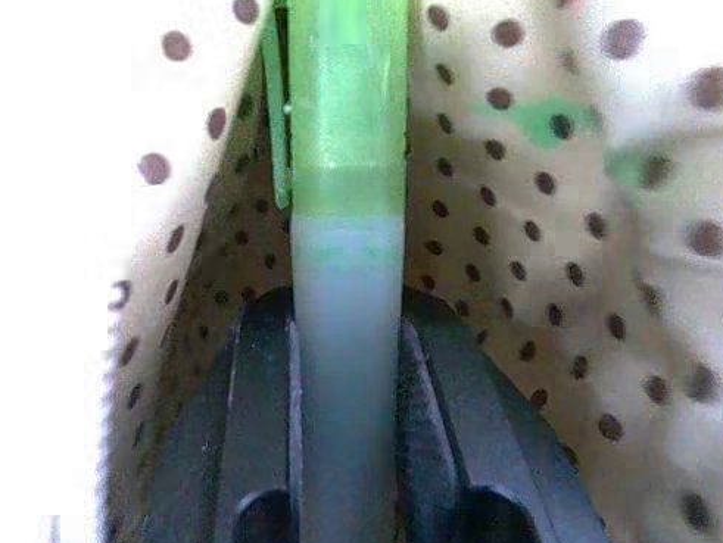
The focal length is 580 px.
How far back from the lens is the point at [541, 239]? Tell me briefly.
8.8 centimeters.
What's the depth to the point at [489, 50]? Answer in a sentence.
It's 7.6 centimeters away.
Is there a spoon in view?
No, there is no spoon in view.
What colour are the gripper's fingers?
The gripper's fingers are black.
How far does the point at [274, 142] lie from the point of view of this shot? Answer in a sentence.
It's 7.7 centimeters away.
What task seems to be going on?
The gripper seems to be putting a green-capped marker into a spotted fabric pouch or taking it out.
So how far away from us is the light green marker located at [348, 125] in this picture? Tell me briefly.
Estimated at 7.2 centimeters.
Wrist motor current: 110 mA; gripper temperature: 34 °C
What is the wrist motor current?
The wrist motor current is 110 mA.
